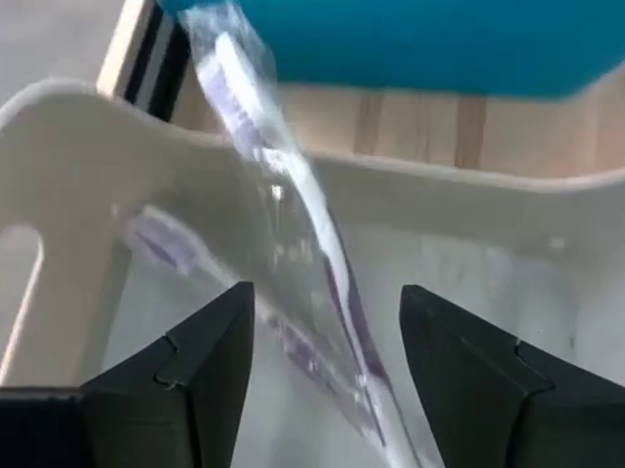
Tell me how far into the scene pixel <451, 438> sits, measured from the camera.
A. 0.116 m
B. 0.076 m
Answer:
B
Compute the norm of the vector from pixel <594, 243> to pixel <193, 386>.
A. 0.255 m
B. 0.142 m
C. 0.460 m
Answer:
B
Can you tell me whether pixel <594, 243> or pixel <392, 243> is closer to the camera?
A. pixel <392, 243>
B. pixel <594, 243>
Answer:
B
